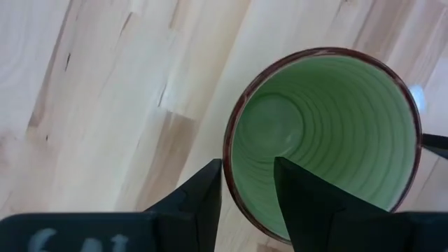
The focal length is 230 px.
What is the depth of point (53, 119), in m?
0.186
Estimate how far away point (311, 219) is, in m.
0.069
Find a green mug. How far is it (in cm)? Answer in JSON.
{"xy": [325, 113], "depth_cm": 15.0}
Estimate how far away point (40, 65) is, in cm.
18.1
